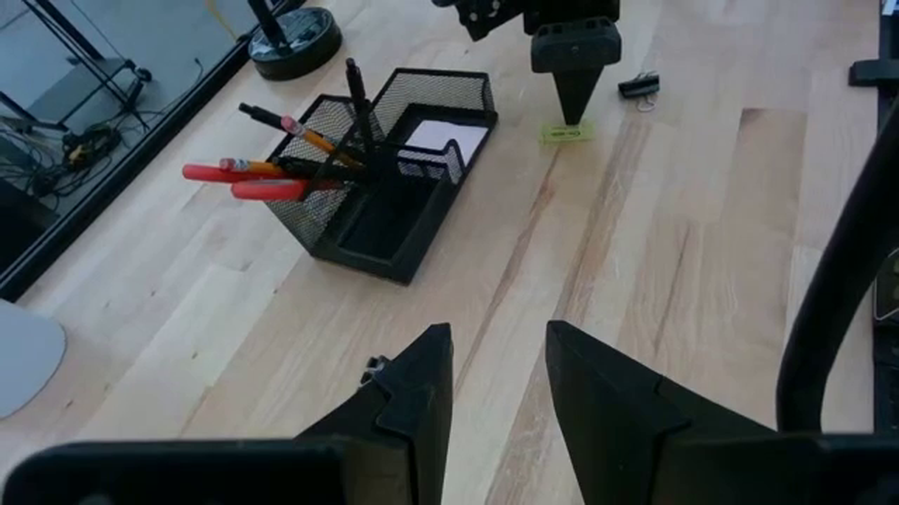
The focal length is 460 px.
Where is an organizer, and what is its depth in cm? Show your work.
Pixel: (363, 225)
Endpoints: (304, 113), (456, 195)
Size in pixels = sqrt((456 - 304)^2 + (195 - 113)^2) = 173 px
Actual size: about 14.3 cm
Depth = focal length * actual size / size in pixels = 460 * 14.3 / 173 = 38.0 cm
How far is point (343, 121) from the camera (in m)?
0.376
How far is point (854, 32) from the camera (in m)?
0.410
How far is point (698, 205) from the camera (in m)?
0.350
